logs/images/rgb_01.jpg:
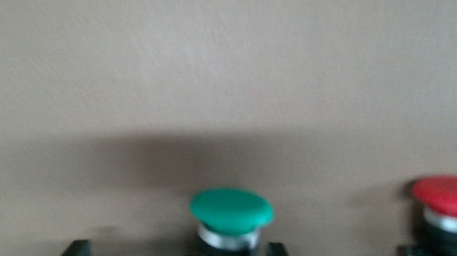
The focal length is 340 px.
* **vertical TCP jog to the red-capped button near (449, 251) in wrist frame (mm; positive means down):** -4
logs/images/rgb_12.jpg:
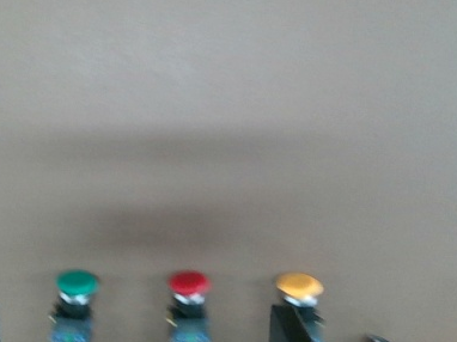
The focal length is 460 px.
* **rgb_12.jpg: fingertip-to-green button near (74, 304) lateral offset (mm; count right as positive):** -78
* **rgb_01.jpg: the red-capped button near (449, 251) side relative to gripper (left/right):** right
